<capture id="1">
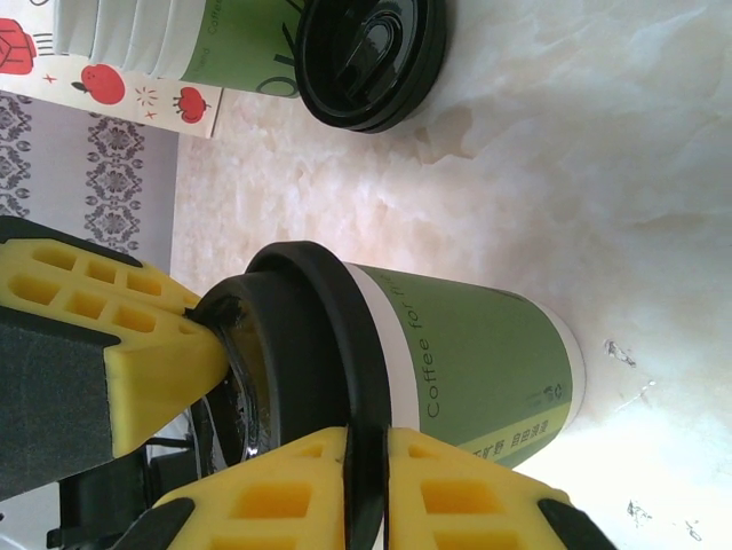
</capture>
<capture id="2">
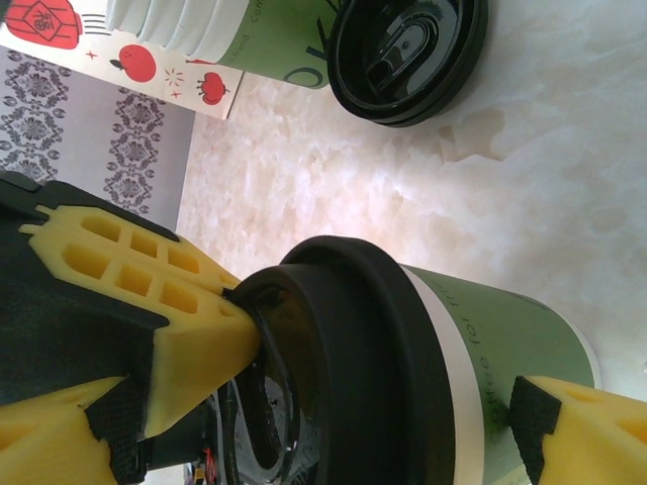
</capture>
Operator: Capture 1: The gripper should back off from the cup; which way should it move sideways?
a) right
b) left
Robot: a) right
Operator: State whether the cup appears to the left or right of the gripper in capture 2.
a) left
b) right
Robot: b) right
